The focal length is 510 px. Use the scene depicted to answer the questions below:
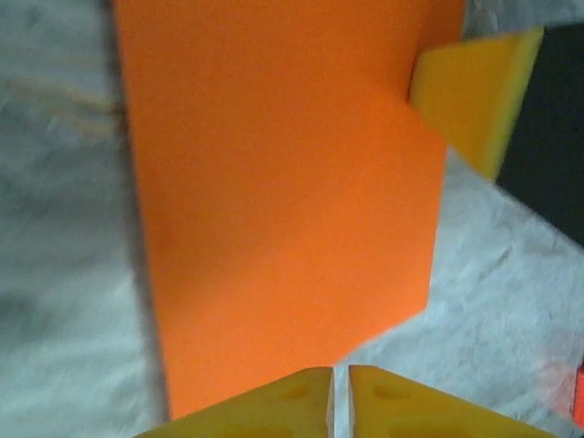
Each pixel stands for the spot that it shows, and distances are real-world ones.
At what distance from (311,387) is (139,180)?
5.0 cm

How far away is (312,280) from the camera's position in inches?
5.44

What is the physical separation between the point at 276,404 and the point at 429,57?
0.095 meters

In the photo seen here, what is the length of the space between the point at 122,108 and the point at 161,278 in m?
0.036

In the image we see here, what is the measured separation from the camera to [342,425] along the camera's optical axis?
17.2 centimetres

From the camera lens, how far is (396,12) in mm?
125

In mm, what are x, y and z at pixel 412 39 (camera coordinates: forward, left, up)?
(132, -32, 48)

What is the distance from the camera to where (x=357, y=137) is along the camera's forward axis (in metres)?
0.131

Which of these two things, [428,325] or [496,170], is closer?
[496,170]

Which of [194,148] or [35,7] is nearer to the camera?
[35,7]

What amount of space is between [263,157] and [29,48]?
5.0 cm

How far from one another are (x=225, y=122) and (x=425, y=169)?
0.236 feet

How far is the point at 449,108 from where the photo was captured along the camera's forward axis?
12.3cm

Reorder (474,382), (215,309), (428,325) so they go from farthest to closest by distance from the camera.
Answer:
(474,382) → (428,325) → (215,309)

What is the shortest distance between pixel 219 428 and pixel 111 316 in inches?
1.76

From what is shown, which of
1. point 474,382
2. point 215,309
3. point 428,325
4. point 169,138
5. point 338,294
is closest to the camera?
point 169,138

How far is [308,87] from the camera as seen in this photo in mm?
116

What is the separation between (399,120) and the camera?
13.9 cm

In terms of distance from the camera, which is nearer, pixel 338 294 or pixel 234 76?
pixel 234 76

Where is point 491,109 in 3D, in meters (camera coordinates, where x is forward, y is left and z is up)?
(0.113, -0.046, 0.025)

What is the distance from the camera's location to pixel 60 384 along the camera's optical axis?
10.4cm

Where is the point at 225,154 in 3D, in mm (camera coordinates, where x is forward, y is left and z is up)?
(109, 14, 14)

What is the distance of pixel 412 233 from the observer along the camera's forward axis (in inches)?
6.30
